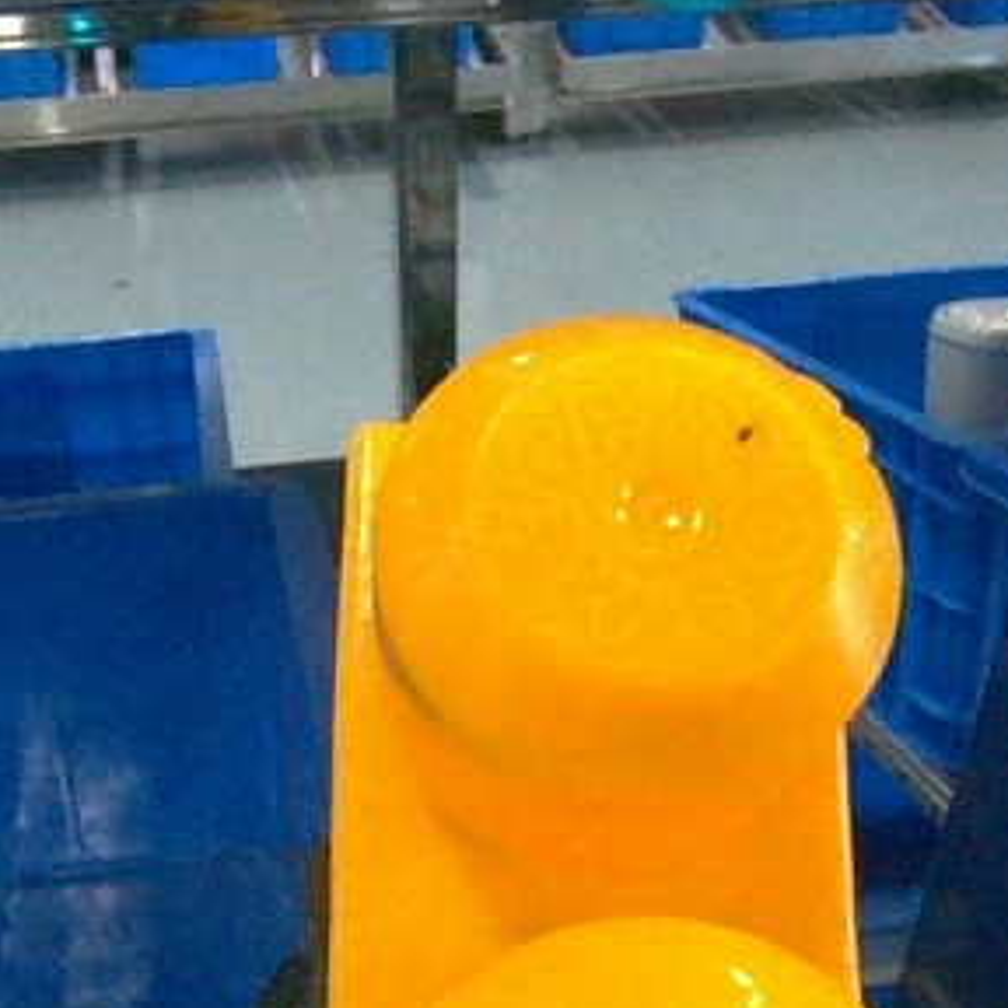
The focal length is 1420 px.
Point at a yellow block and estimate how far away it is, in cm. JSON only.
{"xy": [617, 981], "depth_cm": 6.7}
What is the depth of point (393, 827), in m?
0.08
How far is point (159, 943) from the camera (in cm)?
56.3
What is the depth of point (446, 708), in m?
0.07
